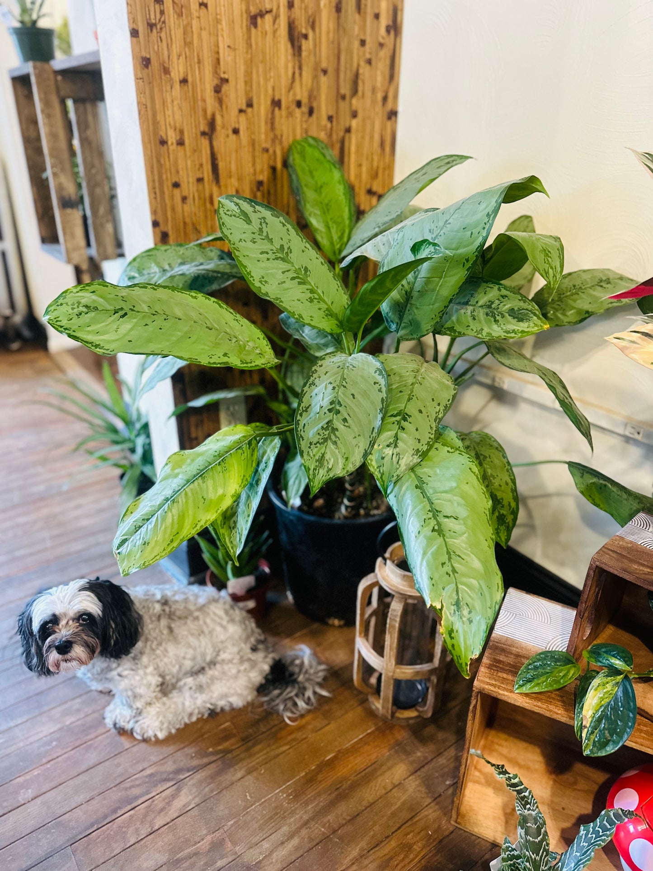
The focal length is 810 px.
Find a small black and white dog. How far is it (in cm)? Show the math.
Location: (165, 654)
Edge pixels: (18, 623), (326, 693)
Span in pixels = sqrt((326 - 18)^2 + (693 - 623)^2) = 316 px
True span ≈ 54.2 cm
Distance from the camera = focal length * true span / span in pixels = 810 * 54.2 / 316 = 138.9 cm
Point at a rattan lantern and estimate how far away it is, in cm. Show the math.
Location: (397, 644)
Edge pixels: (388, 548), (407, 717)
Span in pixels = sqrt((407 - 388)^2 + (717 - 548)^2) = 170 px
True span ≈ 29.7 cm
Distance from the camera = focal length * true span / span in pixels = 810 * 29.7 / 170 = 141.5 cm
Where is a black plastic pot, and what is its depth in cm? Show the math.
Location: (326, 559)
Edge pixels: (273, 486), (344, 623)
Span in pixels = sqrt((344 - 273)^2 + (623 - 486)^2) = 154 px
True span ≈ 29.0 cm
Distance from the camera = focal length * true span / span in pixels = 810 * 29.0 / 154 = 152.5 cm
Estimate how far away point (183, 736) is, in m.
1.376
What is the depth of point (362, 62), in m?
1.550
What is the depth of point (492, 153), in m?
1.439
